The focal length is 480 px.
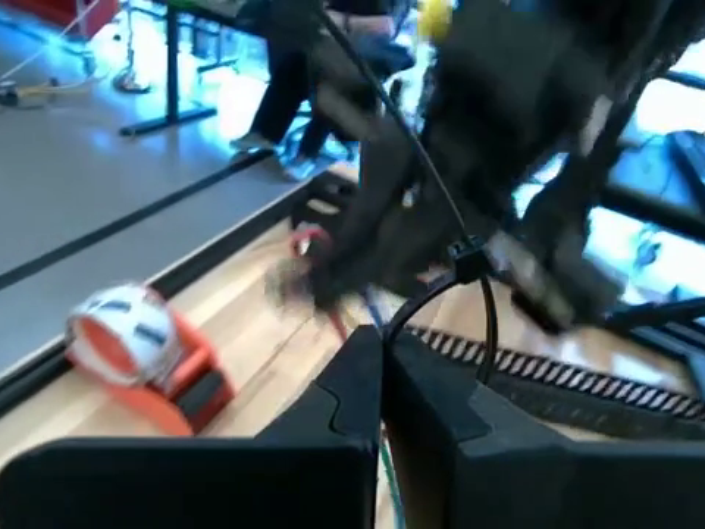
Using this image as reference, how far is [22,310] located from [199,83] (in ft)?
9.312

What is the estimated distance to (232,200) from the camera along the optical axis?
99.54 inches

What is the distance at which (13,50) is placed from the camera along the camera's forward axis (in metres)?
3.456

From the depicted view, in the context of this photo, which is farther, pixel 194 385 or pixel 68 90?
pixel 68 90

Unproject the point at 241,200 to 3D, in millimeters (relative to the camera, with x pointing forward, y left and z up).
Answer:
(2547, 602, 345)

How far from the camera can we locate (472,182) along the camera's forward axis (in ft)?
0.727

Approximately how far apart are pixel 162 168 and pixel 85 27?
148.1 centimetres

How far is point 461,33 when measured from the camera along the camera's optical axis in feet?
0.621

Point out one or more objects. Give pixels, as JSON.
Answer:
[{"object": "zip tie", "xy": [469, 263]}]

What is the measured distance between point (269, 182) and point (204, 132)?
0.749m

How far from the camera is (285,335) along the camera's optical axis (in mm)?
547

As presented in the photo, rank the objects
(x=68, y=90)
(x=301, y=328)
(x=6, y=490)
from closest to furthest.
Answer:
(x=6, y=490)
(x=301, y=328)
(x=68, y=90)

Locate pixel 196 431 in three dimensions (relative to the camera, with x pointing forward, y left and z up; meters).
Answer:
(0.403, 0.136, -0.145)

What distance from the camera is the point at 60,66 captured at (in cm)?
338.3

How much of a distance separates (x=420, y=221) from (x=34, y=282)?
1956 mm

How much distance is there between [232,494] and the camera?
0.034 m

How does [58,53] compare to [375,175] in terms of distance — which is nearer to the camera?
[375,175]

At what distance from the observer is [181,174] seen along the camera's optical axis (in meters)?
2.639
